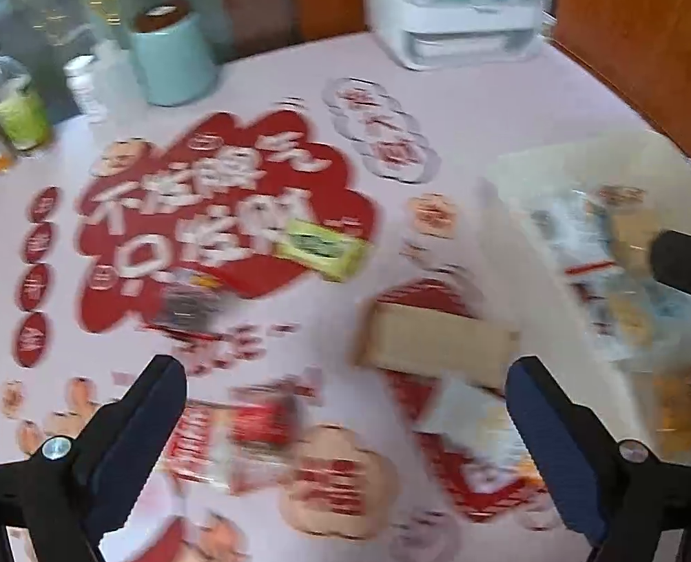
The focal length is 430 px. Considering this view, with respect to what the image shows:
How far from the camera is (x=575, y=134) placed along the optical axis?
47.2 cm

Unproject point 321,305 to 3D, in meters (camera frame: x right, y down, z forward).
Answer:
(-0.020, 0.021, 0.362)

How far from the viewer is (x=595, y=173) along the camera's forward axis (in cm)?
37.7

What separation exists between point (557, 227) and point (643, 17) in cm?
183.3

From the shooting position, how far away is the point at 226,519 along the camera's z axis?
268 mm

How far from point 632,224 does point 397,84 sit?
358 millimetres

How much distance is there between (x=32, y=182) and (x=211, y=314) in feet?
1.26

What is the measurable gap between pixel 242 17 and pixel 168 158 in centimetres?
30.3

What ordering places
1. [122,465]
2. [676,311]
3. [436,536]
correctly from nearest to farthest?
[122,465] < [436,536] < [676,311]

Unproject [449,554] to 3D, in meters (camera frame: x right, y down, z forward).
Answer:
(0.073, 0.196, 0.250)

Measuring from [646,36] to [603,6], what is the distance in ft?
0.91

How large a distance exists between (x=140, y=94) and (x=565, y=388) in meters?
0.61

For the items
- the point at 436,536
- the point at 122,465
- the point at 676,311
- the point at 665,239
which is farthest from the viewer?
the point at 676,311

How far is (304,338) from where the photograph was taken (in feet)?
1.14

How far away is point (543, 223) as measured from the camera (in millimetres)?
327

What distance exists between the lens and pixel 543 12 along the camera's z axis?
48.7 centimetres

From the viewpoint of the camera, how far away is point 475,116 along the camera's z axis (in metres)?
0.49

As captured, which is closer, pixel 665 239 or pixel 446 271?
pixel 665 239

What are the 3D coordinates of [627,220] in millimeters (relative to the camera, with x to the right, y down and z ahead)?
(272, -52, 339)

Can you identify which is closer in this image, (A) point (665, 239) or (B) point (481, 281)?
(A) point (665, 239)

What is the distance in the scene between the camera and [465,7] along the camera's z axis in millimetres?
455

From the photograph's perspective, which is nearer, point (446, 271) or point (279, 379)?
point (279, 379)

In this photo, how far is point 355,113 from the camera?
50.1 centimetres
